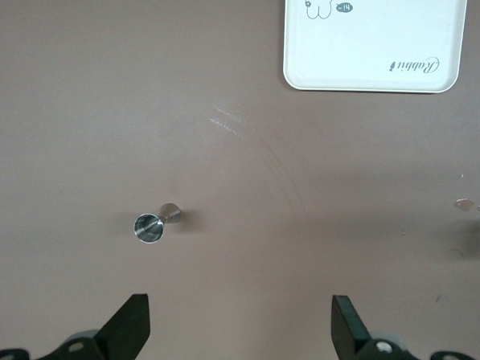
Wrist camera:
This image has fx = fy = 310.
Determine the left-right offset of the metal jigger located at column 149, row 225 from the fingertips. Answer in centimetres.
16.8 cm to the left.
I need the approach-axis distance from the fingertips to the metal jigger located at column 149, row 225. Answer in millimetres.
334 mm.
